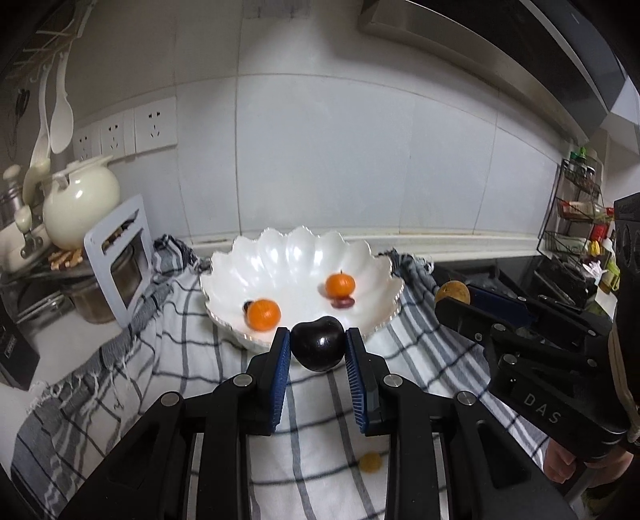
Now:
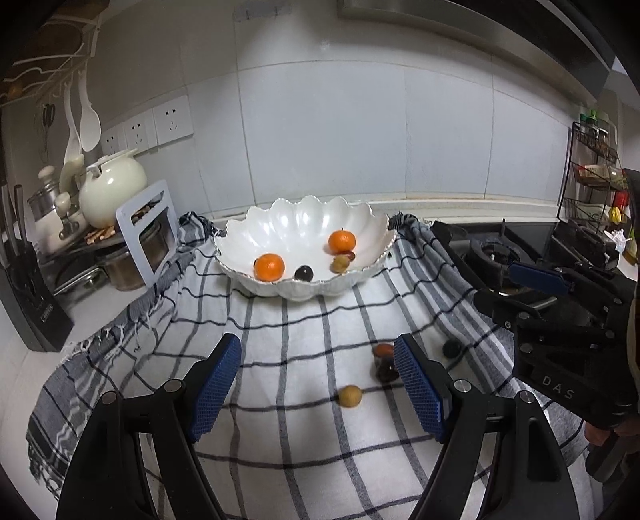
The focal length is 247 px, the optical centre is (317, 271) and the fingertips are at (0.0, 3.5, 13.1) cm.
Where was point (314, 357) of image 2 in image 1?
[325, 422]
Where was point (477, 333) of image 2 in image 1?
[480, 385]
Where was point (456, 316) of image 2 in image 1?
[460, 369]
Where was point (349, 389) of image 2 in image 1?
[370, 455]
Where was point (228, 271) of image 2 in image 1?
[217, 321]
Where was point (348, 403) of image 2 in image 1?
[369, 468]
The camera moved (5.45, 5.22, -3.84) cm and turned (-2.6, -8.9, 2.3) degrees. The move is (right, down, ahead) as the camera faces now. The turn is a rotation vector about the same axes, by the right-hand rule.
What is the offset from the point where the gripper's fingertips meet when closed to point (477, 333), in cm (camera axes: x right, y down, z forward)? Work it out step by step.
Same point in image 1: (480, 385)
Lens distortion: too large to triangulate
Depth: about 25.2 cm
Right of the camera: about 19.9 cm
Down from the camera: about 7.7 cm
From the fingertips = (right, down, depth) - fingertips = (19.9, 7.7, 25.2) - (0.0, 3.5, 13.1) = (19.9, 4.2, 12.1) cm
Between the fingers? no
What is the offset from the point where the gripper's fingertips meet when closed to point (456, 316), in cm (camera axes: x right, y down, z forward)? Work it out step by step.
Same point in image 1: (460, 369)
Lens distortion: too large to triangulate
Depth: about 28.4 cm
Right of the camera: about 18.4 cm
Down from the camera: about 5.9 cm
From the fingertips = (right, down, depth) - fingertips = (18.4, 5.9, 28.4) - (0.0, 3.5, 13.1) = (18.4, 2.4, 15.3) cm
Between the fingers? no
